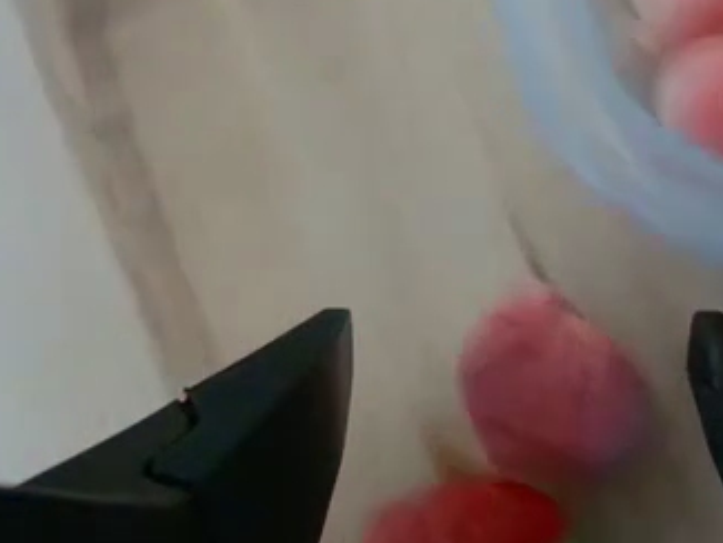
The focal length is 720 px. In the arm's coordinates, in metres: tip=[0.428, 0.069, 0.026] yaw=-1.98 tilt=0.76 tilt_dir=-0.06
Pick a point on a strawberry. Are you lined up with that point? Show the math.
Strawberry: pixel (463, 537)
Going straight down, the gripper lands at: (527, 340)
Gap right in the image ≈ -0.011 m
Gap up in the image ≈ -0.029 m
Image right, in the arm's axes = (cos(yaw), sin(yaw)) = (cos(-1.98), sin(-1.98)) = (-0.398, -0.917)
Image up, in the arm's axes = (-sin(yaw), cos(yaw)) = (0.917, -0.398)
Move = gap right * image right + gap up * image up = -0.011 * (-0.398, -0.917) + (-0.029) * (0.917, -0.398) = (-0.022, 0.022) m
Target = tip + move = (0.428, 0.069) + (-0.022, 0.022) = (0.406, 0.091) m
Distance to move = sqrt((-0.022)^2 + 0.022^2) = 0.031 m
Lined up (within 0.02 m)? 0.031 >= 0.02, so no
